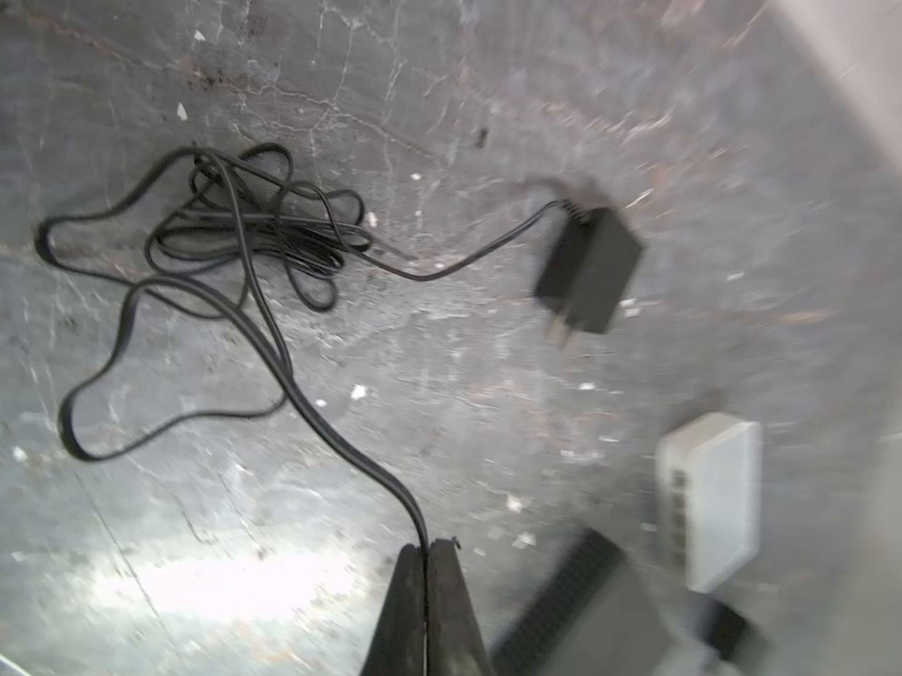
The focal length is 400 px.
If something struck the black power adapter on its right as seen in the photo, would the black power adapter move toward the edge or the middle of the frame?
The middle
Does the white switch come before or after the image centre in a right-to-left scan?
Before
